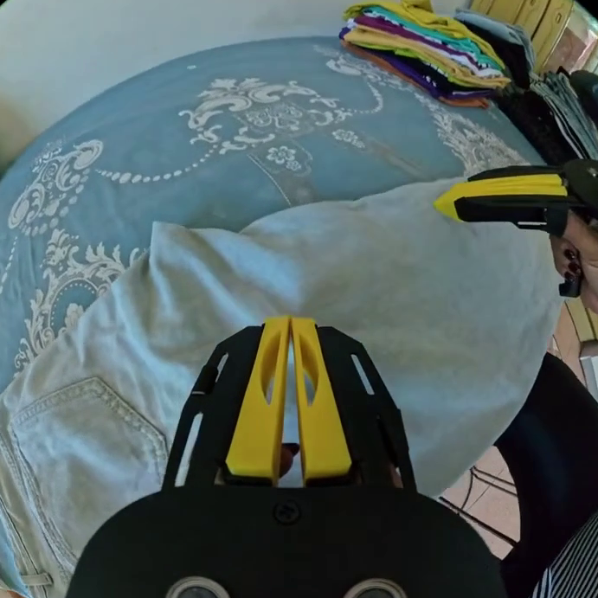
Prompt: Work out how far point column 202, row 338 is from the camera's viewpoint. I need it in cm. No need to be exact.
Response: Its depth is about 23cm.

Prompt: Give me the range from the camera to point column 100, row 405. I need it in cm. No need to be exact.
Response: Somewhere near 19cm.

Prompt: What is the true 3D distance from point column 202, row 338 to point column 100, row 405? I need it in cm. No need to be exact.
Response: Looks like 14cm.

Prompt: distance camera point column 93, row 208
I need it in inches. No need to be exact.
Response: Somewhere near 12in.

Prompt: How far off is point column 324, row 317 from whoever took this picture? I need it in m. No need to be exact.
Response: Around 0.24m.

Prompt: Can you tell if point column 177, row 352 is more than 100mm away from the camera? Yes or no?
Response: Yes.

